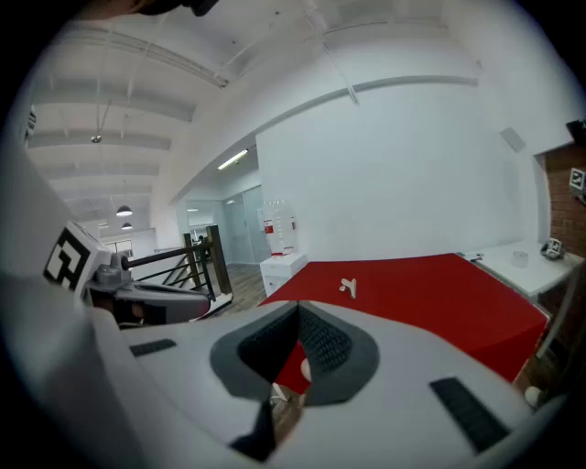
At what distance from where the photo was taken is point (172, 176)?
2516mm

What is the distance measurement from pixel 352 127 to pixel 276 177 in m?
0.794

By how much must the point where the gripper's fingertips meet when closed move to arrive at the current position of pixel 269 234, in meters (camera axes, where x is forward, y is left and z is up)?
(0.954, 0.196, 0.035)

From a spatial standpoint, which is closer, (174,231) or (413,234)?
(413,234)

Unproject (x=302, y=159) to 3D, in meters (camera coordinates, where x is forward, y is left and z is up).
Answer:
(1.128, -0.059, 0.637)

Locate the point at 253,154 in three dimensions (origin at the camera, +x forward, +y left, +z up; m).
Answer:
(3.500, 1.200, 2.203)

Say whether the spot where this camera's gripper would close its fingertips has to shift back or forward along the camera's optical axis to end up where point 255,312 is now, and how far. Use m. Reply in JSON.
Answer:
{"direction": "back", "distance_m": 0.028}

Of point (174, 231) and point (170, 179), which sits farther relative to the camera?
point (174, 231)

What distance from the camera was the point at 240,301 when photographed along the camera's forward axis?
2144 mm

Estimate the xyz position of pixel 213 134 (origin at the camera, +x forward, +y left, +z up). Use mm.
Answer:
(1608, 1208, 1451)

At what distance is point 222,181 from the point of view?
4380mm

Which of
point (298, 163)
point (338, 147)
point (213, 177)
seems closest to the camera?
point (338, 147)

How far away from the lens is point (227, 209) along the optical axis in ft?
14.846

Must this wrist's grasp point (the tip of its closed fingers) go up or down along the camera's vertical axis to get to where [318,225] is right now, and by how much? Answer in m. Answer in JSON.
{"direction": "up", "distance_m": 0.110}

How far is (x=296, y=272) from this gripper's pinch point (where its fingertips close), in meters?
0.953

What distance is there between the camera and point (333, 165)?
3.343 ft

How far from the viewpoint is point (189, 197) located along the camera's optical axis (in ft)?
12.246

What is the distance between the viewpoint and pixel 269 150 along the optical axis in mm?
1269

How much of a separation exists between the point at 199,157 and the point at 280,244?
213.0 cm

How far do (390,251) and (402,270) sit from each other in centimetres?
23.6

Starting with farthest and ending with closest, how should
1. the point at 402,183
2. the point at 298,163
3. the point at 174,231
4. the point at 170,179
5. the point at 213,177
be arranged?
the point at 213,177
the point at 174,231
the point at 170,179
the point at 298,163
the point at 402,183

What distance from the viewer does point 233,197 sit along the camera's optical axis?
4333mm

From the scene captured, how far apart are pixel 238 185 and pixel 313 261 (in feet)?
12.856

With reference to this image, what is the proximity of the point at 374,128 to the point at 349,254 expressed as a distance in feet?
3.327

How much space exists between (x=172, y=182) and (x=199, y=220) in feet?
5.749

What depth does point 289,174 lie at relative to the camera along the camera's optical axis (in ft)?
3.939
